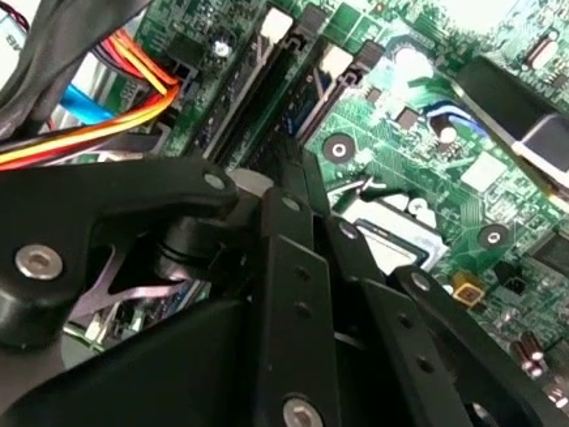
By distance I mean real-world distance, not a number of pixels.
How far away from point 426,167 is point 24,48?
0.459 feet

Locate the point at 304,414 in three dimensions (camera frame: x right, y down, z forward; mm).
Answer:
(2, 25, 66)

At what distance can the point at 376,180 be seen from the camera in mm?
195

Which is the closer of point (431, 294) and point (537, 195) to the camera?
point (431, 294)

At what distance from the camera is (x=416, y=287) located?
123 mm

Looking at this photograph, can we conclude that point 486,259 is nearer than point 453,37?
No

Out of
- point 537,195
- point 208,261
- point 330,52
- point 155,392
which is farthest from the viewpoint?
point 537,195

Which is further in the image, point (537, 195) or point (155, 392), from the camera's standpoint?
point (537, 195)

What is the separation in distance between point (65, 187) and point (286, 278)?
0.138 ft

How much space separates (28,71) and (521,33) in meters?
0.147

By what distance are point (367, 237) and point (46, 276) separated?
0.488 ft

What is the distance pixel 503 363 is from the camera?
0.110m

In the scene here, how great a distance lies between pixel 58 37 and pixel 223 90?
0.235 feet

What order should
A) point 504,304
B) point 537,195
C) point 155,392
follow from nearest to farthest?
point 155,392 < point 537,195 < point 504,304

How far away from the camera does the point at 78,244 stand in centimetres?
7.9

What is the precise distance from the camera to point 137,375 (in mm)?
67

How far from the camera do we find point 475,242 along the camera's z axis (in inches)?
8.41

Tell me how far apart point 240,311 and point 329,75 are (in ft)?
0.288

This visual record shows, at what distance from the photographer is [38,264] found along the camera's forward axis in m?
0.071

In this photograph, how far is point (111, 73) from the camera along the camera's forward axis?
0.566 ft

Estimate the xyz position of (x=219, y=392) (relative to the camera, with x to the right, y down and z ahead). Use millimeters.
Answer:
(-9, 25, 72)

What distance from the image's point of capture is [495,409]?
0.102 meters

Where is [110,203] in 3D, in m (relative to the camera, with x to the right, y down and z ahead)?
(-0.031, -0.002, 0.091)
